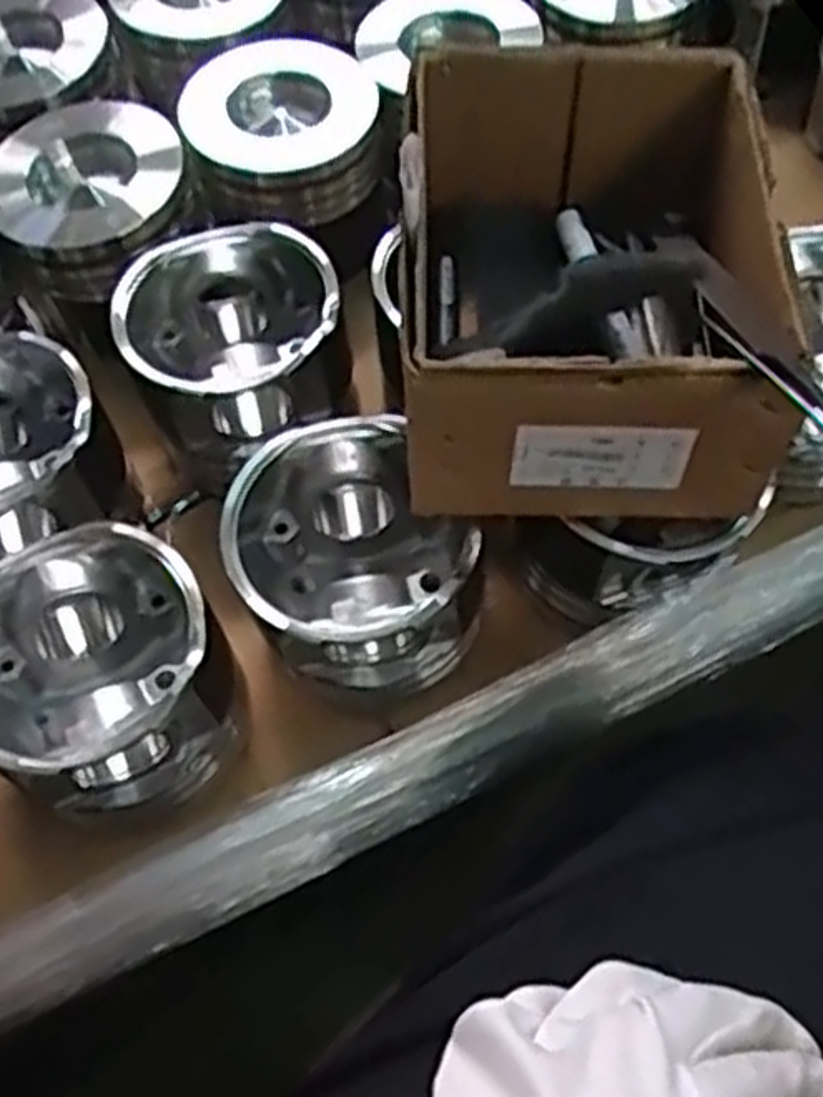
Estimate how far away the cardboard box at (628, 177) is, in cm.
47.4
